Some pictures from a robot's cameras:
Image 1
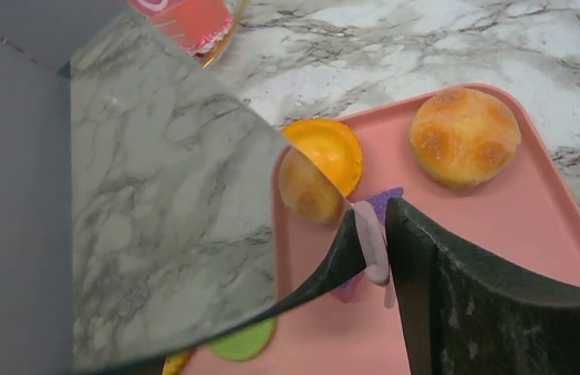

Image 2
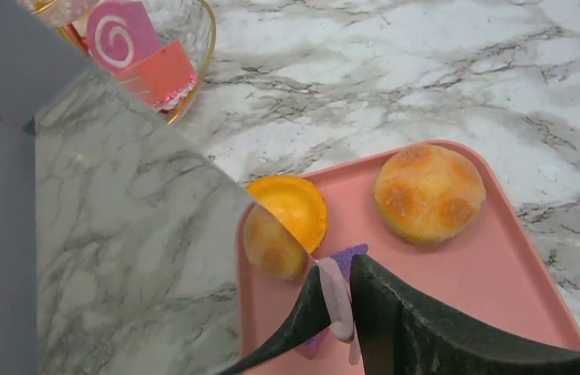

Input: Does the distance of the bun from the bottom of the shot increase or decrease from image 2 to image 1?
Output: increase
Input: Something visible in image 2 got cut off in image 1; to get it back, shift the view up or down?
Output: up
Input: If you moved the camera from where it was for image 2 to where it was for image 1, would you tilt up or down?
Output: down
